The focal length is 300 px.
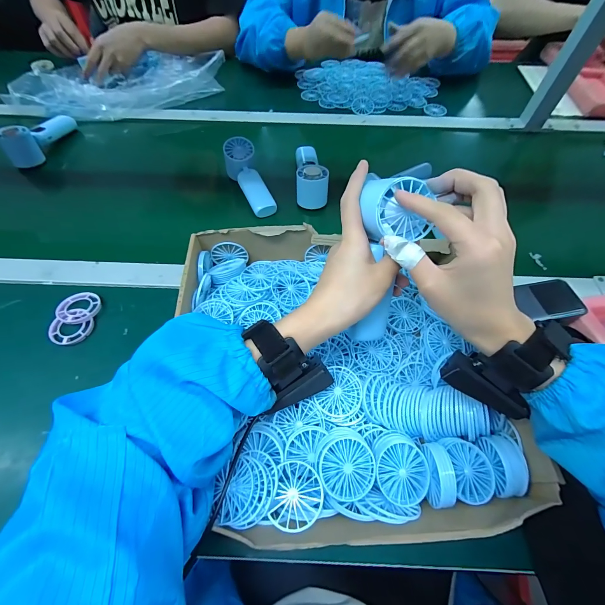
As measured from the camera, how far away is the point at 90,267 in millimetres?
457

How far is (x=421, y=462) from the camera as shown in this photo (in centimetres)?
27.6

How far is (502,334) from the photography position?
0.745 feet

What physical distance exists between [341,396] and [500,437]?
16.0 centimetres

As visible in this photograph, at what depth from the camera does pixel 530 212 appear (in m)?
1.145

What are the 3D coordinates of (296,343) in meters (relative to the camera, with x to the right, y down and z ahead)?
(-0.005, 0.034, 0.242)

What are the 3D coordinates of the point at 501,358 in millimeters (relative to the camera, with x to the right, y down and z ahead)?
(157, 44, 235)

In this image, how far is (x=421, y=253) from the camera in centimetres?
23.8

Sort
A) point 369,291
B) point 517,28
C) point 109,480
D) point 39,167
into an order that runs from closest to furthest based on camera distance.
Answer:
point 109,480 → point 369,291 → point 39,167 → point 517,28

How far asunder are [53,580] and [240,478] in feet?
0.431

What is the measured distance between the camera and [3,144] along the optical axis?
21.76 inches

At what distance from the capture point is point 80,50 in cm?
69.8

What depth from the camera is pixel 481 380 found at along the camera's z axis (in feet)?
0.862

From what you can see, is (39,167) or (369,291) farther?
(39,167)

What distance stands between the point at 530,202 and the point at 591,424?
123.4 centimetres

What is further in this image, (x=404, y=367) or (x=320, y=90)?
(x=320, y=90)

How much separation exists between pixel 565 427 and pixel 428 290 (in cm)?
13.4

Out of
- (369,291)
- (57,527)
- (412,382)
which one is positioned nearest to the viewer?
(57,527)

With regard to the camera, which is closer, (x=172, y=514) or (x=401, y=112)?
(x=172, y=514)

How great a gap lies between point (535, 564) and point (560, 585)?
0.019 metres

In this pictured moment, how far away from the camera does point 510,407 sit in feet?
0.852

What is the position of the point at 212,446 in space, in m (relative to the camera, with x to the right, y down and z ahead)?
(-0.064, 0.103, 0.213)

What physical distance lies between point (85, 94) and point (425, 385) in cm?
88.9
